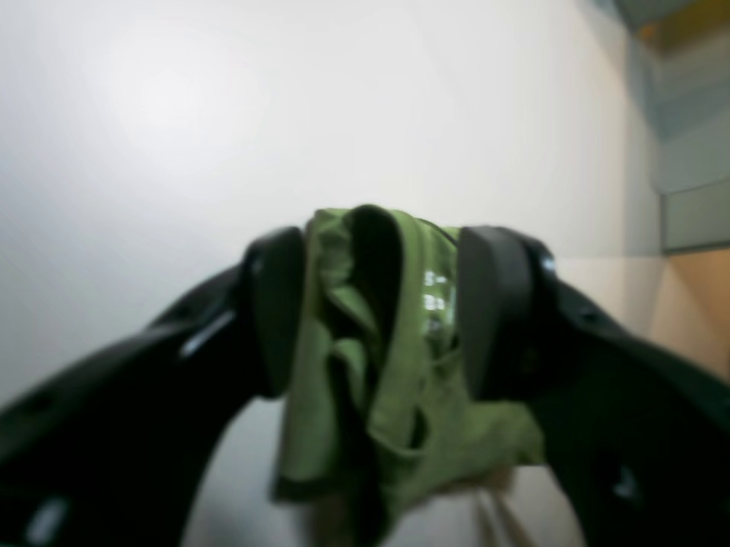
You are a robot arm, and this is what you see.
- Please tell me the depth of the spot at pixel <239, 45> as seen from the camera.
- Roughly 225 mm
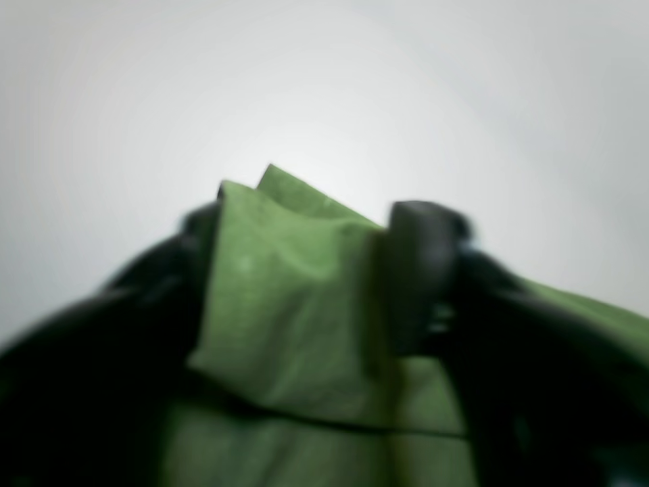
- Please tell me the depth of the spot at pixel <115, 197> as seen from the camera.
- Roughly 141 mm
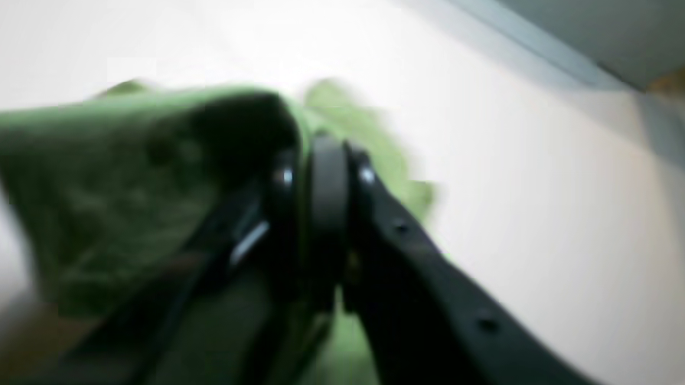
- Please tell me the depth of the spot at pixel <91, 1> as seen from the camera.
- Roughly 281 mm
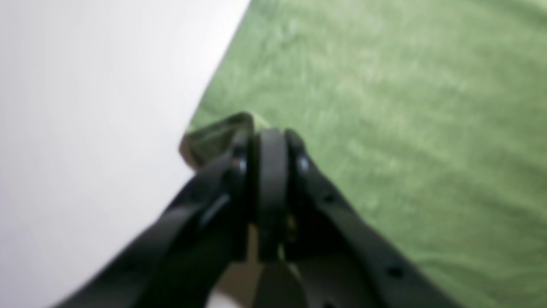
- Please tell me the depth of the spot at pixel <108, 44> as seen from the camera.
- Roughly 178 mm
